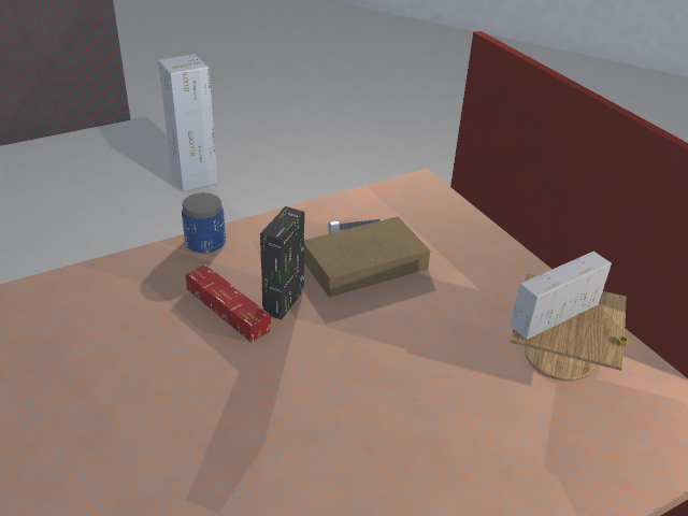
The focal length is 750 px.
How far away does the jar at (x=203, y=223) sit from the point where this was shot in feet?
Its depth is about 4.7 ft.

quick q: the box at (x=364, y=256) under 10 ft from the cam?
yes

Estimate the distance from the camera to the spot at (x=591, y=347). (Unit: feet)
Maybe 3.8 ft.

